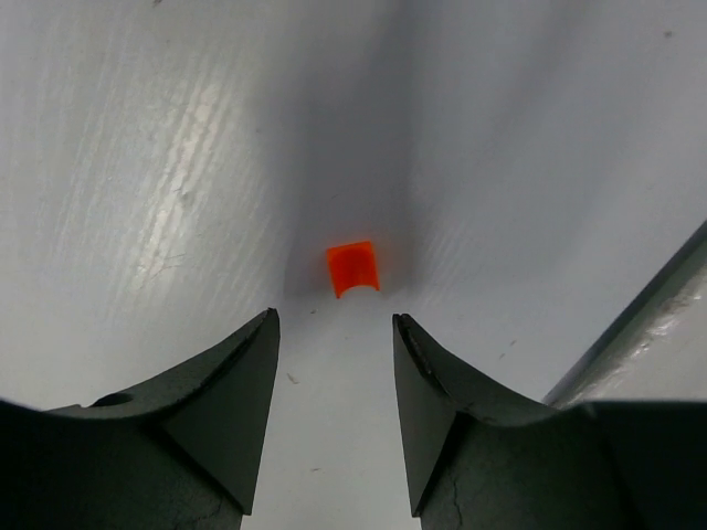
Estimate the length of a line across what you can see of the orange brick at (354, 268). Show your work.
Real span ≈ 1.8 cm
Edges: (328, 273), (377, 264)
Apparent span = √((377 − 328)² + (273 − 264)²) = 50 px
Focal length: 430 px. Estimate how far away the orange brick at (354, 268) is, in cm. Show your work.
Distance from the camera = focal length × real span ÷ apparent span = 430 × 1.8 ÷ 50 = 15.5 cm
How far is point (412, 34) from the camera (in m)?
0.123
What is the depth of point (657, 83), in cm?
13.3
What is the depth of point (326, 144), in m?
0.136
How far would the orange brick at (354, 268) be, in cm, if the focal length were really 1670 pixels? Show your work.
Distance from the camera = focal length × real span ÷ apparent span = 1670 × 1.8 ÷ 50 = 60.1 cm
